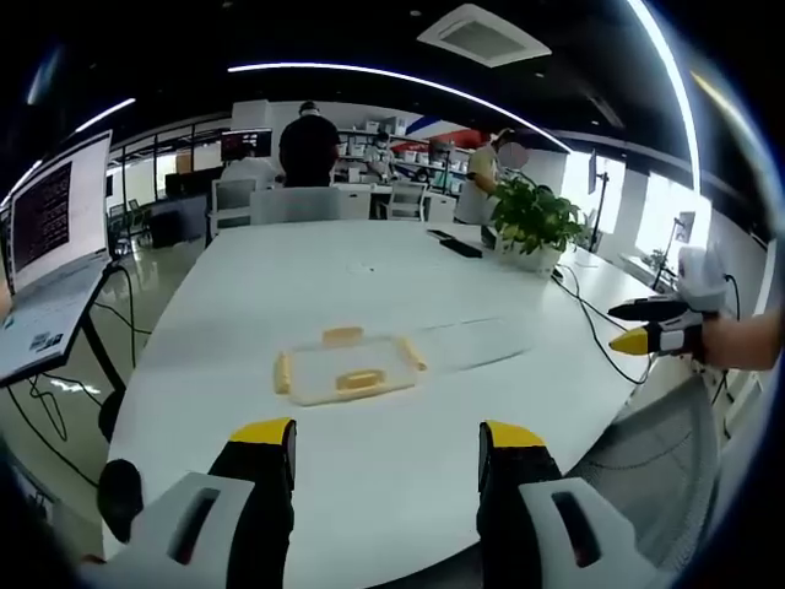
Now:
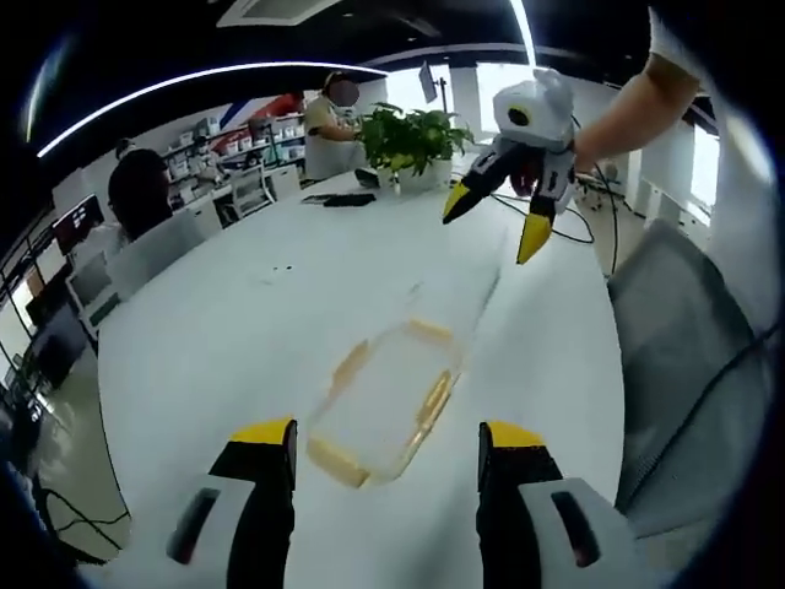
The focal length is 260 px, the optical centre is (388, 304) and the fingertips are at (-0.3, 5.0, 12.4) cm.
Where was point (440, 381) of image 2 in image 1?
[370, 373]
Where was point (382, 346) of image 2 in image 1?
[371, 344]
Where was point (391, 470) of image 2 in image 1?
[303, 401]
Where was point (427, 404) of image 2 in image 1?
[348, 378]
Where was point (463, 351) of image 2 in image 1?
[420, 379]
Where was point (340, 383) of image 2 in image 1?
[326, 343]
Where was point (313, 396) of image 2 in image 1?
[306, 342]
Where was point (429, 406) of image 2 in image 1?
[350, 382]
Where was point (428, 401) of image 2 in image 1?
[351, 377]
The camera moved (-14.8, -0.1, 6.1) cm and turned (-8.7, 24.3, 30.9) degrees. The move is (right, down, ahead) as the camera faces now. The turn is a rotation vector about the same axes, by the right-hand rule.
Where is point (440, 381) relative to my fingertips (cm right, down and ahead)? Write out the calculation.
Same point in image 1: (370, 373)
Lens distortion: small
With the camera's turn undone = (370, 373) rotated by (8.7, -24.3, -30.9) degrees = (289, 368)
Shift in x = 289 - 440 = -151 px
Pixels from centre = 289 - 388 = -99 px
Depth = (focal length · move right - pixels from centre · move ahead) / shift = (260 · (-14.8) - (-99) · 6.1) / (-151) = (-3848 - (-603.9)) / (-151) = -3244.1 / (-151) = 21.5 cm
Right of the camera ≈ 4.5 cm
Down from the camera ≈ 6.6 cm
Offset = (right, down, depth) - fingertips = (4.5, 6.6, 21.5) - (-0.3, 5.0, 12.4) = (4.8, 1.6, 9.1) cm
Would closing now pinch that exact spot? no
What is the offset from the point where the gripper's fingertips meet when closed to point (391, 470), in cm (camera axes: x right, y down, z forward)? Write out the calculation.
Same point in image 1: (303, 401)
Lens distortion: large, but it mostly cancels out here
With the camera's turn undone = (303, 401) rotated by (8.7, -24.3, -30.9) degrees = (238, 440)
Shift in x = 238 - 391 = -153 px
Pixels from centre = 238 - 388 = -150 px
Depth = (focal length · move right - pixels from centre · move ahead) / shift = (260 · (-14.8) - (-150) · 6.1) / (-153) = (-3848 - (-915)) / (-153) = -2933 / (-153) = 19.2 cm
Right of the camera ≈ 0.3 cm
Down from the camera ≈ 14.4 cm
Offset = (right, down, depth) - fingertips = (0.3, 14.4, 19.2) - (-0.3, 5.0, 12.4) = (0.6, 9.4, 6.8) cm
Would closing now pinch that exact spot? no
